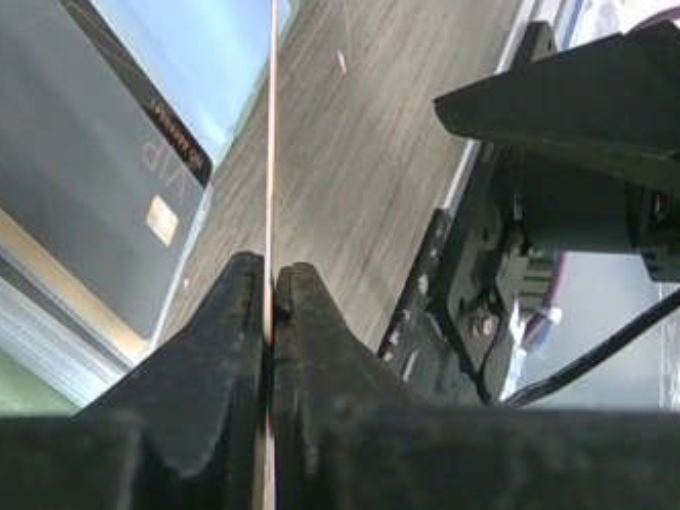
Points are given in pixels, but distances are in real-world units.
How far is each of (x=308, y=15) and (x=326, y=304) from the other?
195 mm

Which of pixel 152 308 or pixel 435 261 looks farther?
pixel 435 261

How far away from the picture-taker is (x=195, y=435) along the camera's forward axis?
3.02 inches

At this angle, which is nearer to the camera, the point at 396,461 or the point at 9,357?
the point at 396,461

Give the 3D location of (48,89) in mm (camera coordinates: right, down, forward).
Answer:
(-61, -34, 177)

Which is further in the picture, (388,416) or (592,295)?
(592,295)

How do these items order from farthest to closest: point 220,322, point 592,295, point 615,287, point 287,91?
point 615,287 → point 592,295 → point 287,91 → point 220,322

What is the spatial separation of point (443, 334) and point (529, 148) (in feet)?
0.523

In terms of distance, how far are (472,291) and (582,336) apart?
210mm

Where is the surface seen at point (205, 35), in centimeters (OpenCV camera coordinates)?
(-3.6, -5.9, 23.1)

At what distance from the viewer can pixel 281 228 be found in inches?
11.18

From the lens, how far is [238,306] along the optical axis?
11.7cm

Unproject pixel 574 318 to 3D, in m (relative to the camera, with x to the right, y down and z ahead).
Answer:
(0.146, 0.038, 0.572)

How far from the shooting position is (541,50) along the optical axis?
478 mm

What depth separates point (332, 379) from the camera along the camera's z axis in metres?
0.092

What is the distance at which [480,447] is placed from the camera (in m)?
0.034

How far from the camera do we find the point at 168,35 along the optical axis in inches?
8.55

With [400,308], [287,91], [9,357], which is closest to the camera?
[9,357]

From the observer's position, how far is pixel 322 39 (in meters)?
0.300

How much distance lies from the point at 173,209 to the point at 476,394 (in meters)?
0.243

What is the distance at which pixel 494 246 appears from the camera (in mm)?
424

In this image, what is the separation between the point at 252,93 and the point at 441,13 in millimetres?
161

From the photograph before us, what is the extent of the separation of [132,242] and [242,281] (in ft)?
0.261
